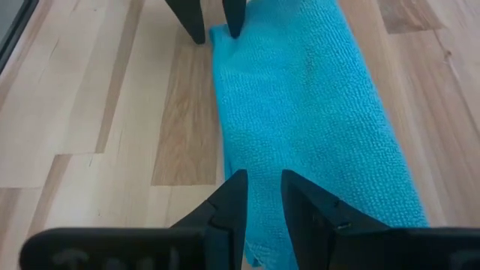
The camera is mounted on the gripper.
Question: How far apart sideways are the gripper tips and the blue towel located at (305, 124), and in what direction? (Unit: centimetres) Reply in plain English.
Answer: Compared with the fingertips, the blue towel located at (305, 124) sits off to the side by 3.1 centimetres right.

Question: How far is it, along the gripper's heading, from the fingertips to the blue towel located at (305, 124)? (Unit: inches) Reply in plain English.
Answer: Along the gripper's pointing direction, the blue towel located at (305, 124) lies ahead of the fingertips by 2.0 inches.

